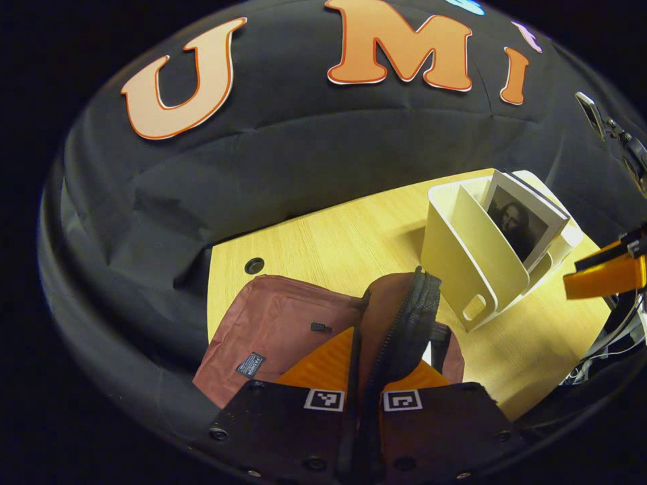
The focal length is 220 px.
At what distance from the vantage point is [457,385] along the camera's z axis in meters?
0.057

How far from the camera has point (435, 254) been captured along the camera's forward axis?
0.370 m

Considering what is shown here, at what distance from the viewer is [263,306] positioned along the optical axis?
0.337 meters

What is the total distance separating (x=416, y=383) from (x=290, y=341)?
0.259m

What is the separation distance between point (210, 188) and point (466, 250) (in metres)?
0.545

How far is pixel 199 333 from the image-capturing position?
20.28 inches

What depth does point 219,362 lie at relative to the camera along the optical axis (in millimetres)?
269

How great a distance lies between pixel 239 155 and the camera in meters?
0.410

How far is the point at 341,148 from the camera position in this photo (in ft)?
1.507

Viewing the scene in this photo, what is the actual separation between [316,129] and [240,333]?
0.463m

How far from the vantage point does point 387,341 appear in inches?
3.82

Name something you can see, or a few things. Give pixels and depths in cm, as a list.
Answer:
- schoolbag [278, 330]: 31.0 cm

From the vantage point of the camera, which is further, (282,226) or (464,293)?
(282,226)

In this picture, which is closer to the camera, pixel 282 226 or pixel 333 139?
pixel 333 139

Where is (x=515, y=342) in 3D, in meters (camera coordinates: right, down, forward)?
(0.365, 0.226, 0.249)

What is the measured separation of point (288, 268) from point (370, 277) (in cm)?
19.9

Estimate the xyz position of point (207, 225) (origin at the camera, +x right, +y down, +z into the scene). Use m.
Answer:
(-0.335, -0.057, 0.556)

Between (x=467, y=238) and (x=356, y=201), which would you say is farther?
(x=356, y=201)
